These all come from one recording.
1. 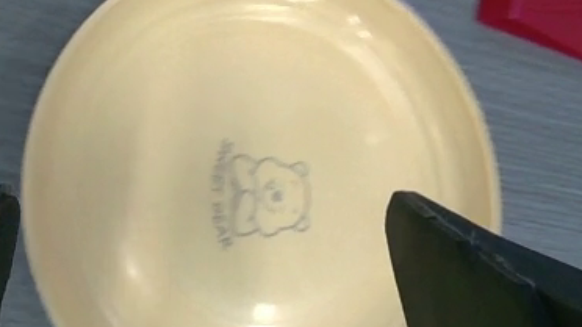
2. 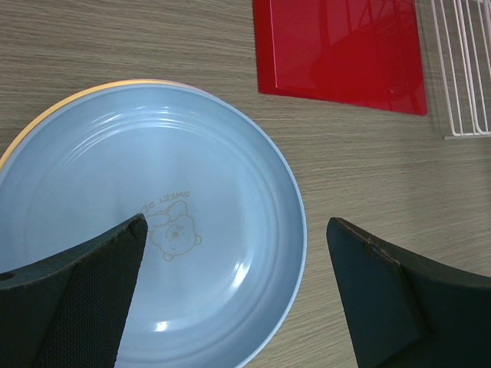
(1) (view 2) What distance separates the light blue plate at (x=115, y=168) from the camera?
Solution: 21.1 cm.
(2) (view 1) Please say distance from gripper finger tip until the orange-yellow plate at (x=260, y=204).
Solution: 11.2 cm.
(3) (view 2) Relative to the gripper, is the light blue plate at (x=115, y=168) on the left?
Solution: Yes.
